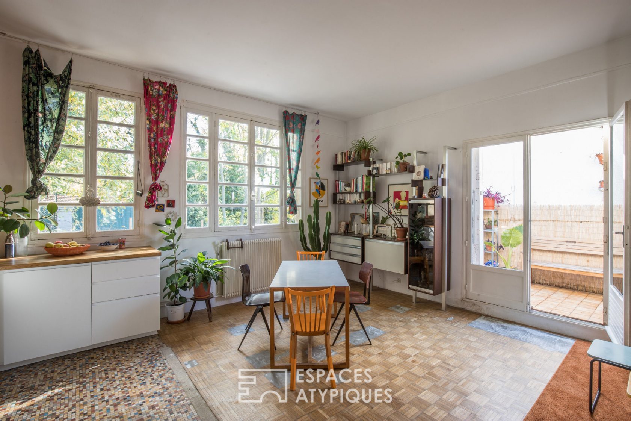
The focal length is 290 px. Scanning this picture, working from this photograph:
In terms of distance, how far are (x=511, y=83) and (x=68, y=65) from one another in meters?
5.49

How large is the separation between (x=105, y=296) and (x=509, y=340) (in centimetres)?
455

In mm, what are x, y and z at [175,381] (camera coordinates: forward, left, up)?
(2578, 1238, -1511)

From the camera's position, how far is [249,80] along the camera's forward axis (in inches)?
165

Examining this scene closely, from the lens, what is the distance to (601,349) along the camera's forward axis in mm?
2189

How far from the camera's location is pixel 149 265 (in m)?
3.40

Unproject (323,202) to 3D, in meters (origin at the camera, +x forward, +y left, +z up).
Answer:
(5.90, -0.16, 0.17)

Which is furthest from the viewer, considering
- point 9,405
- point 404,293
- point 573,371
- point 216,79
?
point 404,293

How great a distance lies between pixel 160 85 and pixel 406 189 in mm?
4087

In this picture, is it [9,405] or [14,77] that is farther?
[14,77]

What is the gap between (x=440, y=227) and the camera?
14.2 feet

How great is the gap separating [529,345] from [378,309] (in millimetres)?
1826

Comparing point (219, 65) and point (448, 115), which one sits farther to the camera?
point (448, 115)

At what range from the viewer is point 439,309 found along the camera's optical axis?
4.40 meters

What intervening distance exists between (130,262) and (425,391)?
3.25 metres

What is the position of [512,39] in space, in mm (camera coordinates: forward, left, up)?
(3111, -2100, 1823)

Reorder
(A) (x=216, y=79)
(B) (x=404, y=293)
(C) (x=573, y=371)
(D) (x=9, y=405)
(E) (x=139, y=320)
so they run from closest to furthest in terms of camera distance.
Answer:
(D) (x=9, y=405), (C) (x=573, y=371), (E) (x=139, y=320), (A) (x=216, y=79), (B) (x=404, y=293)

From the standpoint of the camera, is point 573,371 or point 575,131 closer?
point 573,371

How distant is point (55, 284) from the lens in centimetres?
290

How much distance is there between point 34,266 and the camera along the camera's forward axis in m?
2.79

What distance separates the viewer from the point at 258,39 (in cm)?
313

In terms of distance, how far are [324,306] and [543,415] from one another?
178 cm

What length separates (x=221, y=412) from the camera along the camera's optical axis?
219cm
